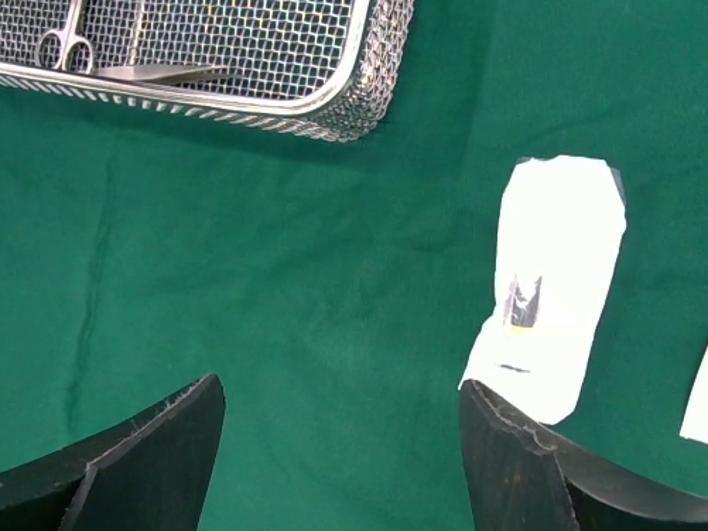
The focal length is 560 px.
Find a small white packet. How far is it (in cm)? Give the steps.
Position in the image: (561, 229)
Endpoints: (495, 272), (605, 300)
Size in pixels = √((605 - 495)² + (300 - 272)²) = 114 px
Physical size ≈ 4.9 cm
Depth = focal length × physical size / size in pixels = 560 × 4.9 / 114 = 24.1 cm
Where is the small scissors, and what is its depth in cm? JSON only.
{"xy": [65, 36], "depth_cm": 34.2}
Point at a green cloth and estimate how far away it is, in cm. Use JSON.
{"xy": [109, 254], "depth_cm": 34.5}
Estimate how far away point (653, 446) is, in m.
0.237
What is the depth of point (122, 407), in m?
0.345
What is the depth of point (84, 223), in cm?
35.2
